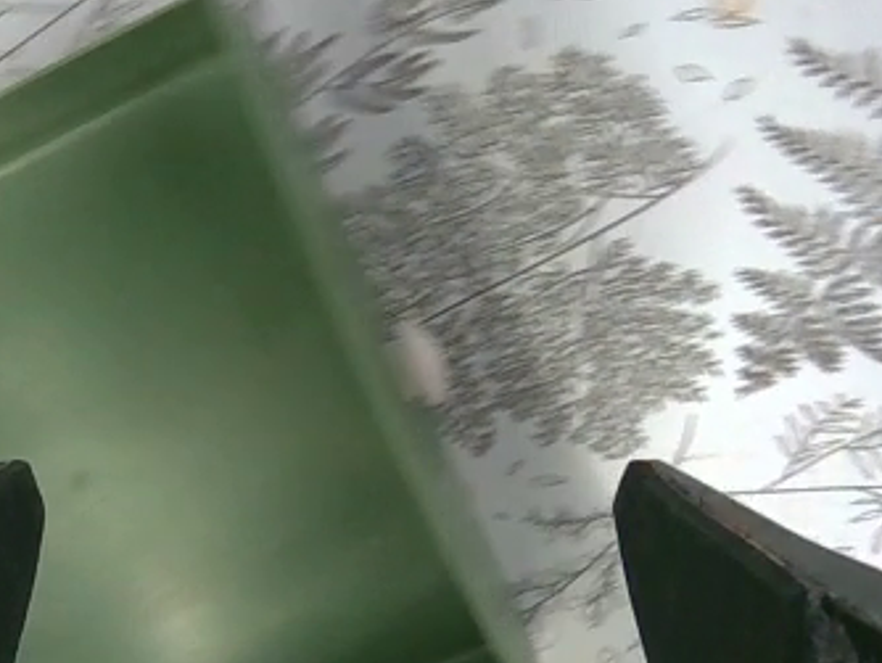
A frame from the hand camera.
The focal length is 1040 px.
Prompt: how far ahead of the gripper tips is the green tray @ (96, 283) along its axis
Give it in centimetres. A rough figure will do.
Response: Approximately 11 centimetres

